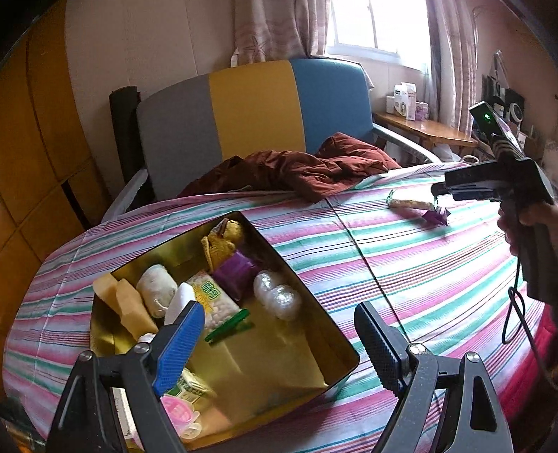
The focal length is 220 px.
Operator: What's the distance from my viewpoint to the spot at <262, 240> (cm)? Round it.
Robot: 27 cm
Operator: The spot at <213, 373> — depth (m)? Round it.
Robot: 0.19 m
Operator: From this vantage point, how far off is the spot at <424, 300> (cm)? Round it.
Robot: 22 cm
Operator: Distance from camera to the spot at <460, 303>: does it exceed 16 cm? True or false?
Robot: True
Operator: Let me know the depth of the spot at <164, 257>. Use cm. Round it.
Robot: 31 cm
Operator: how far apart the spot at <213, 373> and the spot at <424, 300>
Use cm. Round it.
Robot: 27 cm
